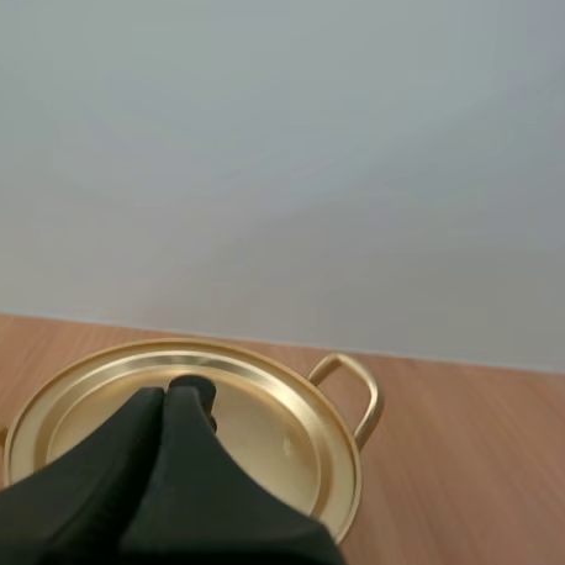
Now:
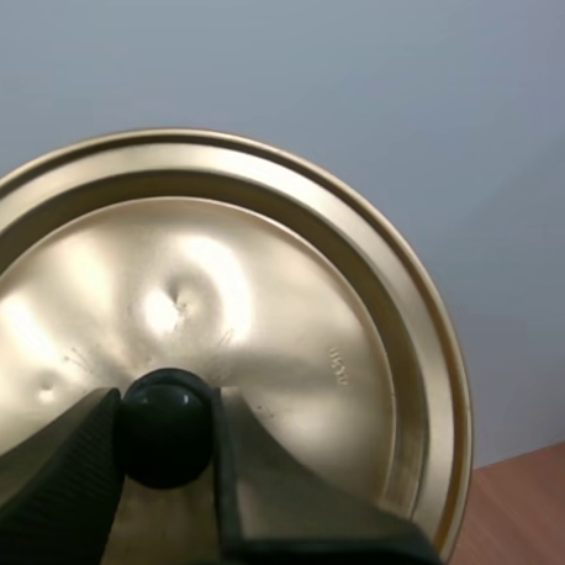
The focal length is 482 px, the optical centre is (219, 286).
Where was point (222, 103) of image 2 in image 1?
out of view
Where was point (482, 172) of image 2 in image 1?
out of view
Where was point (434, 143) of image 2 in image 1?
out of view
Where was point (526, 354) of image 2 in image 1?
out of view
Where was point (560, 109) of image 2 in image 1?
out of view
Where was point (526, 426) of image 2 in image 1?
out of view
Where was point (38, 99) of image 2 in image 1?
out of view
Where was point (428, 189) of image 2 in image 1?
out of view
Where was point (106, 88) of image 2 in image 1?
out of view
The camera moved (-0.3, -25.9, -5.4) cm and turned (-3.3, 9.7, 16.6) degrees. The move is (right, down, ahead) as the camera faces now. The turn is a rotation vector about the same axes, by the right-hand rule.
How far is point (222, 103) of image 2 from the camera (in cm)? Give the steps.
In image 1: out of view, so can't triangulate
Depth ≈ 29.5 cm
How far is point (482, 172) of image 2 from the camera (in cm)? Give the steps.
In image 1: out of view, so can't triangulate
Depth ≈ 38.3 cm
